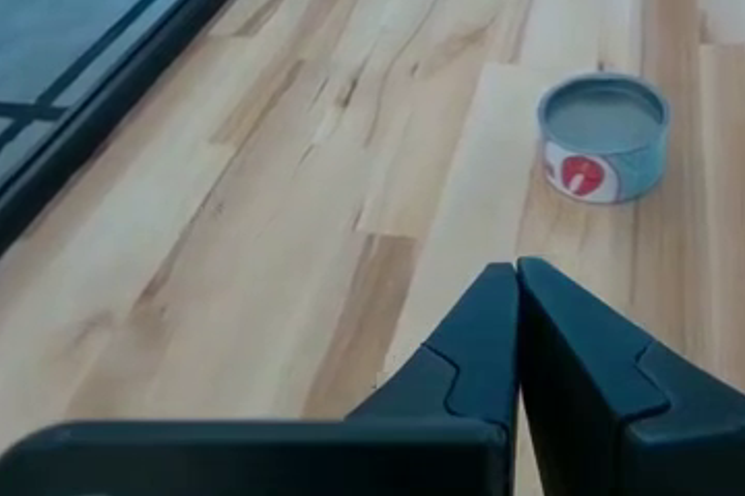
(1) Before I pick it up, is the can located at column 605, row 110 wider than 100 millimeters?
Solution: no
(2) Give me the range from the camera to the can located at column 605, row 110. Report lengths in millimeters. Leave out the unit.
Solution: 344
